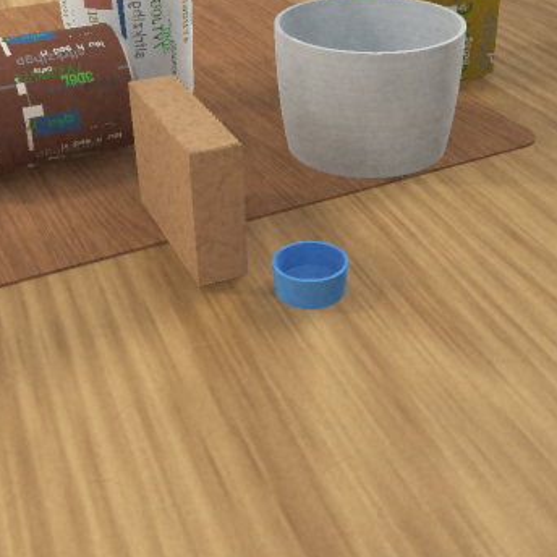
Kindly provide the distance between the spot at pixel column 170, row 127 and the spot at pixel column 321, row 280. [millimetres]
approximately 98 millimetres

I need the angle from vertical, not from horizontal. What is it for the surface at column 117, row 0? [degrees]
approximately 2 deg

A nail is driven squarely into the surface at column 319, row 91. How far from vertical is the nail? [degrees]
approximately 87 deg

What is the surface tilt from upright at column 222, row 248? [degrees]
approximately 0 deg

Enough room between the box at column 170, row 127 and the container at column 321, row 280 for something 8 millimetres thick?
yes

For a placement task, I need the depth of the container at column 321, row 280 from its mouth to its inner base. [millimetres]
approximately 12 millimetres

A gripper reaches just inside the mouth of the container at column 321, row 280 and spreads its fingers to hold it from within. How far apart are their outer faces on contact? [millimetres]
approximately 32 millimetres

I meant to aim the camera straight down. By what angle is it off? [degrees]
approximately 57 deg

